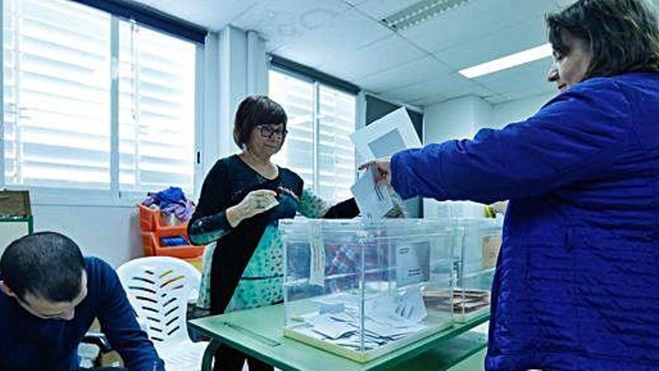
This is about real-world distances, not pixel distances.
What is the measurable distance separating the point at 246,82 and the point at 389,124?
2664 millimetres

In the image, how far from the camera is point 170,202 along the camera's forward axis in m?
2.97

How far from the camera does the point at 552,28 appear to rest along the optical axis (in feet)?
2.56

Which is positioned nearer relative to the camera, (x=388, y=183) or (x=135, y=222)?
(x=388, y=183)

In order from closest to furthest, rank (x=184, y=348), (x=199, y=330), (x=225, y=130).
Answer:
(x=199, y=330) < (x=184, y=348) < (x=225, y=130)

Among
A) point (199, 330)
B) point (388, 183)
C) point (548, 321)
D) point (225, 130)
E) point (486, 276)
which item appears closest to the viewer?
point (548, 321)

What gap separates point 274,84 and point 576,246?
3.63 metres

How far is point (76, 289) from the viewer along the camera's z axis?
102 centimetres

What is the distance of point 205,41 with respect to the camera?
11.3 ft

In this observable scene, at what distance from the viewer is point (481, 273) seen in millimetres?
1488

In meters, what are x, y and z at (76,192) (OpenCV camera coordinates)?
(-1.59, 0.04, 2.73)

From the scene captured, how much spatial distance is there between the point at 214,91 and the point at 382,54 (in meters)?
1.53

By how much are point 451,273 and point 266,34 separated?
2.84 m

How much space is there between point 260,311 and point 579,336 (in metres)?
0.91

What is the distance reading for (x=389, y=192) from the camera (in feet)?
3.23

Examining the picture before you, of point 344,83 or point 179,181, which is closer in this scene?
point 179,181

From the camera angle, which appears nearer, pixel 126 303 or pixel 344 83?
pixel 126 303

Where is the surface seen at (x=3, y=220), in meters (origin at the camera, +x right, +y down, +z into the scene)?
(-1.38, 0.15, 1.83)

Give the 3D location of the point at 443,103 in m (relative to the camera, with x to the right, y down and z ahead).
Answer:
(1.43, -1.03, 5.43)

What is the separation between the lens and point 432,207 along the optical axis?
4.71 metres

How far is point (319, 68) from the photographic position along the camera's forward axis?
4250 millimetres

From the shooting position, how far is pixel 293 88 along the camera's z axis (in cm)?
420

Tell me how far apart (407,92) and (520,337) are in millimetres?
4558
